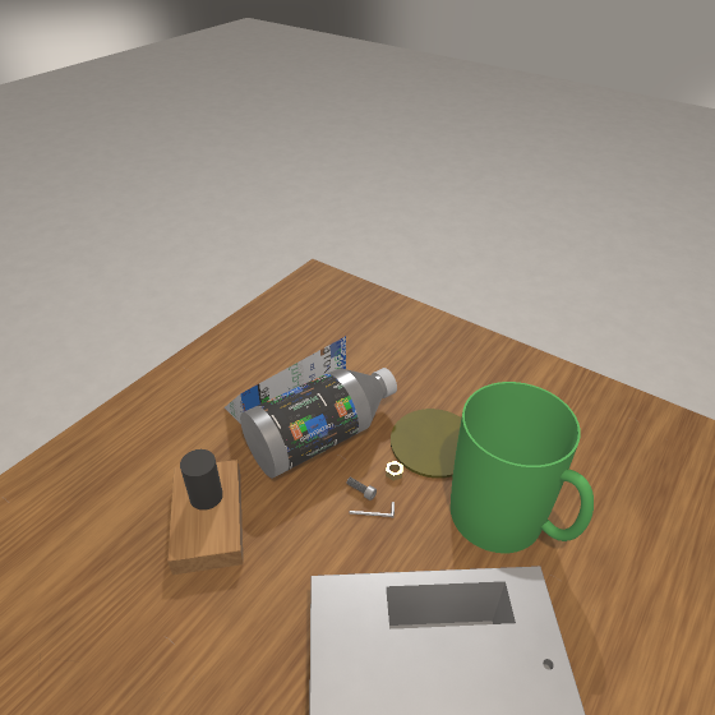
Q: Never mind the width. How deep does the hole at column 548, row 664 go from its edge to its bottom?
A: roughly 0.9cm
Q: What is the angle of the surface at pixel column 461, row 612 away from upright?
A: roughly 0 deg
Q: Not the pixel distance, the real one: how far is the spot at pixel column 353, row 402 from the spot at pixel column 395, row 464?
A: roughly 7.5cm
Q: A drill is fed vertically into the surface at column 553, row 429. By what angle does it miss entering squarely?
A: roughly 90 deg
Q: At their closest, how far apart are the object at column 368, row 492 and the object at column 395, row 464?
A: roughly 2.3cm
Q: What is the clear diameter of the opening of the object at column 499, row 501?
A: roughly 9.0cm
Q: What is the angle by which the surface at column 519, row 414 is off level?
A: roughly 89 deg
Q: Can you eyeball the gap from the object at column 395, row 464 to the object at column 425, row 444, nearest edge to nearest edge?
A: roughly 0.5cm
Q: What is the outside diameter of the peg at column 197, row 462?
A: roughly 3.0cm
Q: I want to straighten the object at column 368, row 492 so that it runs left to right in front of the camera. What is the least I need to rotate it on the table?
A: roughly 35 deg
